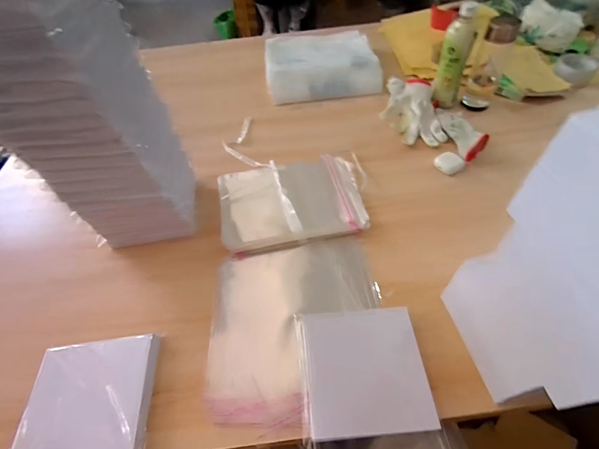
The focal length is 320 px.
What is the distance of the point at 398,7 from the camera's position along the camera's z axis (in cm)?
238.0

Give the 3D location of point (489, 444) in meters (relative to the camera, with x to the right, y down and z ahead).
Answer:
(0.471, 0.546, 0.796)

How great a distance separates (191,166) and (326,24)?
238.3 centimetres

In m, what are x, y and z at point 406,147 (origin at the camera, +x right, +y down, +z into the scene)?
(0.240, -0.171, 0.716)

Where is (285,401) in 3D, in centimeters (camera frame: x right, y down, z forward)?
(-1.8, 22.7, 41.1)

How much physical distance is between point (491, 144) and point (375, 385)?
0.538 m

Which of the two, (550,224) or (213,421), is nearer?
(550,224)

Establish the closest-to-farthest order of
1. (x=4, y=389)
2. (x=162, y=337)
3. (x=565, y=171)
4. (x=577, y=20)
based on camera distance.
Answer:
(x=565, y=171), (x=162, y=337), (x=4, y=389), (x=577, y=20)

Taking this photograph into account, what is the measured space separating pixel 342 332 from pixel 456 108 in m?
0.662

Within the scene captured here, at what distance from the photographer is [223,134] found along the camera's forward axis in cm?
76.5

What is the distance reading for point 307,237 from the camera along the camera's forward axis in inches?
21.79

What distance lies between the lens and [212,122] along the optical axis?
0.764 metres

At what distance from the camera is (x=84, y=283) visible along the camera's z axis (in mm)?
559

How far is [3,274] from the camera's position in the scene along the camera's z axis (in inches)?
27.29

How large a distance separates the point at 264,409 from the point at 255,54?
88.8cm

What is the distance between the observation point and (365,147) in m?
0.723

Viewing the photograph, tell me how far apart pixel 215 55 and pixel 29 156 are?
593 mm

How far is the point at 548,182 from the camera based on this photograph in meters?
0.266

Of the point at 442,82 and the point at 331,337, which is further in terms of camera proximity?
the point at 442,82

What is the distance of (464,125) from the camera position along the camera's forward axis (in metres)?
0.711

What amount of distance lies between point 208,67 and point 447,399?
0.879m

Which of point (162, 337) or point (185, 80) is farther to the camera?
point (185, 80)

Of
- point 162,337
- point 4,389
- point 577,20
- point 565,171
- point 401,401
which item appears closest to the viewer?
point 565,171
